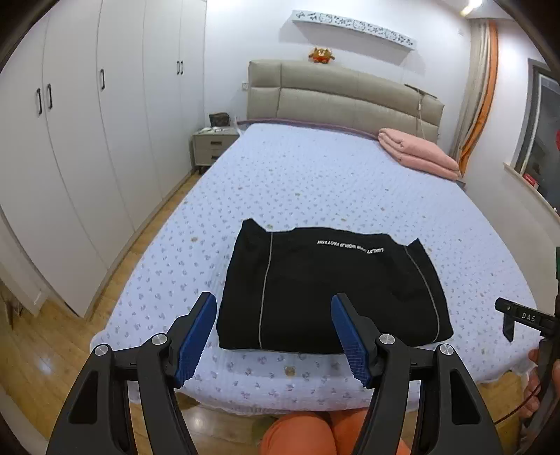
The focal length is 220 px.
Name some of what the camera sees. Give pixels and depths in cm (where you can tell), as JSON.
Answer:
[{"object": "black garment", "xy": [331, 291]}, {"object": "nightstand", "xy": [212, 146], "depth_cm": 185.2}, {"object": "padded headboard", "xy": [343, 97], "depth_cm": 157.6}, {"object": "bed", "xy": [314, 175], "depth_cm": 95.8}]

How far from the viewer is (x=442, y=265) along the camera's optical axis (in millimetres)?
584

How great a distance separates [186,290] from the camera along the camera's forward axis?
0.455 meters

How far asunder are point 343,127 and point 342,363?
188.5cm

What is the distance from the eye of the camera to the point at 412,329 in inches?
15.49

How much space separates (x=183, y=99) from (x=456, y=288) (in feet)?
7.358

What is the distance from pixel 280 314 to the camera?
0.410 m

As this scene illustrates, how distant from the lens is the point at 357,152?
4.381 ft

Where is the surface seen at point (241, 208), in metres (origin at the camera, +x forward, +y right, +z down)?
(0.717, -0.112, -0.108)

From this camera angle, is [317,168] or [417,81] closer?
[317,168]

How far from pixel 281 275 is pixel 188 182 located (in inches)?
71.35

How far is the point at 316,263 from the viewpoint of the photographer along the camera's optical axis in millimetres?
515

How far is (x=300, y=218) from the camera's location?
69.6 cm

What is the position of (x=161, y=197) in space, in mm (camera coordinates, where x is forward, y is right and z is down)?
(1597, -941, -355)

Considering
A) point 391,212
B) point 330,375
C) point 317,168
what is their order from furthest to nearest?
point 317,168 → point 391,212 → point 330,375

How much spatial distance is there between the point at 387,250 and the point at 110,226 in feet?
4.823

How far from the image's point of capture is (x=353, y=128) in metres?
1.689

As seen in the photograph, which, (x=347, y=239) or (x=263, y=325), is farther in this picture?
(x=347, y=239)
